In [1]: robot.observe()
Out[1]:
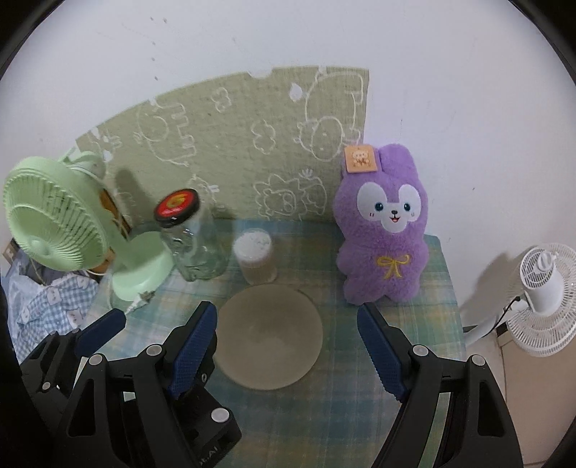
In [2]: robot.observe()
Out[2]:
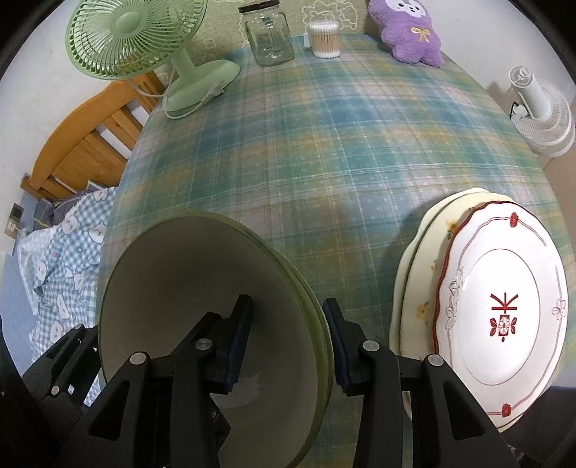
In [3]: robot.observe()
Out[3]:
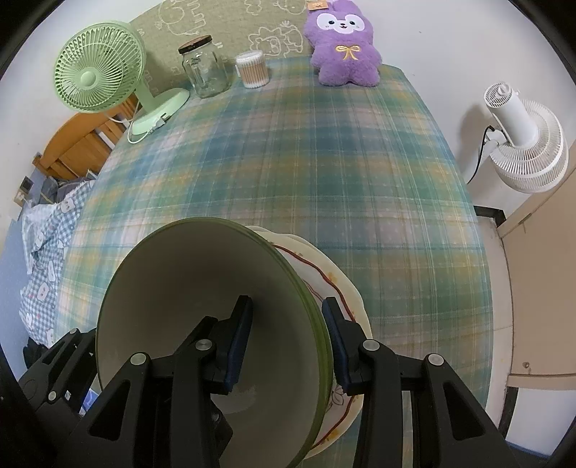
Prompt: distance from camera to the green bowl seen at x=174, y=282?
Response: The green bowl seen at x=174, y=282 sits 11.8 centimeters from the camera.

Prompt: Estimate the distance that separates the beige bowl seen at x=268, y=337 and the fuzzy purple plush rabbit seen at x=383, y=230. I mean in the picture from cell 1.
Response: In the real scene, the beige bowl seen at x=268, y=337 and the fuzzy purple plush rabbit seen at x=383, y=230 are separated by 18.9 centimeters, point to point.

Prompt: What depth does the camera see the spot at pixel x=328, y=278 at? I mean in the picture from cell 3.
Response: The camera depth at the spot at pixel x=328, y=278 is 15.7 centimeters.

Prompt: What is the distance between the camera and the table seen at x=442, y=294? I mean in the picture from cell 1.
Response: The table seen at x=442, y=294 is at a depth of 29.0 centimeters.

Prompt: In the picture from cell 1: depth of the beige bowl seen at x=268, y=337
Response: The depth of the beige bowl seen at x=268, y=337 is 25.1 centimeters.

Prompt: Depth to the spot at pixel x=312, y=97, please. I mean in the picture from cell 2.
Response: The z-distance from the camera to the spot at pixel x=312, y=97 is 25.3 centimeters.

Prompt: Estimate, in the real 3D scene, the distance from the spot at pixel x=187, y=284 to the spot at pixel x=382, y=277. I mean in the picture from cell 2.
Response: distance from the spot at pixel x=187, y=284 to the spot at pixel x=382, y=277 is roughly 14.2 centimeters

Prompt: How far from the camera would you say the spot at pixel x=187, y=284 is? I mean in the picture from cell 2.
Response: The depth of the spot at pixel x=187, y=284 is 12.1 centimeters.

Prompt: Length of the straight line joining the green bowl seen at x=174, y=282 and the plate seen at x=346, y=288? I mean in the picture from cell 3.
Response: In the real scene, the green bowl seen at x=174, y=282 and the plate seen at x=346, y=288 are separated by 11.7 centimeters, point to point.

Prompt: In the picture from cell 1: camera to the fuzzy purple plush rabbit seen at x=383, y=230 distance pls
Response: The depth of the fuzzy purple plush rabbit seen at x=383, y=230 is 25.0 centimeters.

